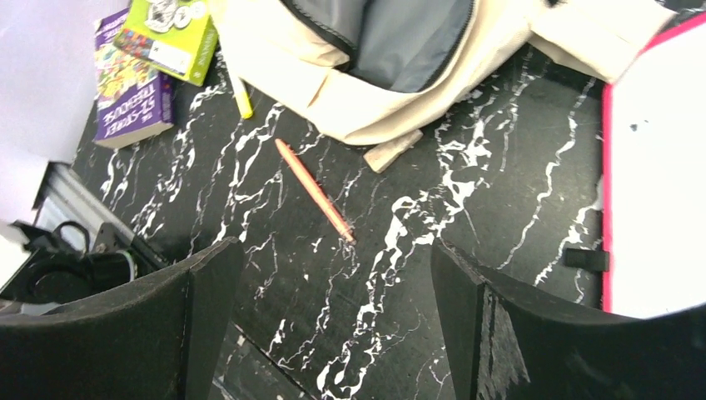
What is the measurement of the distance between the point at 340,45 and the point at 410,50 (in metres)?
0.060

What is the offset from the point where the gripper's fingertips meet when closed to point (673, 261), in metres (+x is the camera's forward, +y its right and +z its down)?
(0.045, 0.182, 0.014)

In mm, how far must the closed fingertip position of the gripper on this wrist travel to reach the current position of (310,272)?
226

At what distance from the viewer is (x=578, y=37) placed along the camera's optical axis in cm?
22.8

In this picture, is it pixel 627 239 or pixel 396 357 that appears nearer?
pixel 627 239

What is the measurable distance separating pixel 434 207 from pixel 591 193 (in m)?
0.116

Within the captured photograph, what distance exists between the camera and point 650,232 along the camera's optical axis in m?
0.208

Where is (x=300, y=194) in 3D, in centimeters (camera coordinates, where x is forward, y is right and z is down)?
(38.0, -5.5, -1.0)

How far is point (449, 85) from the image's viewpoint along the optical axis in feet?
0.846

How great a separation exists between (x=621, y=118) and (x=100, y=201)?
25.98 inches

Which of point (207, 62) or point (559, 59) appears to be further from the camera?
point (207, 62)

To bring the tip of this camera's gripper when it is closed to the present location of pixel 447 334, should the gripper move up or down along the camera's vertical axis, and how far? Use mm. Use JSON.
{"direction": "down", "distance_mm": 28}

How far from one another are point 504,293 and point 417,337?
242mm

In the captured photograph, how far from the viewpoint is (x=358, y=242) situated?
0.344 metres

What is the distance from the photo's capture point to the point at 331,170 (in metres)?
0.366

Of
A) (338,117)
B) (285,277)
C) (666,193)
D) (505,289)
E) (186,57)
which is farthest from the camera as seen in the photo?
(186,57)

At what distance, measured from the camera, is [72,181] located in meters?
0.605

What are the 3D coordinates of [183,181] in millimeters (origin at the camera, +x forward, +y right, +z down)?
(470, -222, -29)

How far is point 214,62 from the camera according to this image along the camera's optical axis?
464 millimetres

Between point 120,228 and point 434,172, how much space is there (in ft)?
1.540

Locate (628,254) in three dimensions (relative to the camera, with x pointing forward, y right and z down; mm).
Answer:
(217, 168, 31)

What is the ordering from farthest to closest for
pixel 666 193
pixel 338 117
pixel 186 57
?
1. pixel 186 57
2. pixel 338 117
3. pixel 666 193

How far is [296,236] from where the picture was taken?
37.8 centimetres

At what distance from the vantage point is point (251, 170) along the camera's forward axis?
41.6 centimetres

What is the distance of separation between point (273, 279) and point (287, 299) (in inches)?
1.08

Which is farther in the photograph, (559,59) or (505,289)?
(559,59)

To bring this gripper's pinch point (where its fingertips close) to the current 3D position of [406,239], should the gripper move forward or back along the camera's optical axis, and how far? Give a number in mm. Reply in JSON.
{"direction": "forward", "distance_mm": 173}
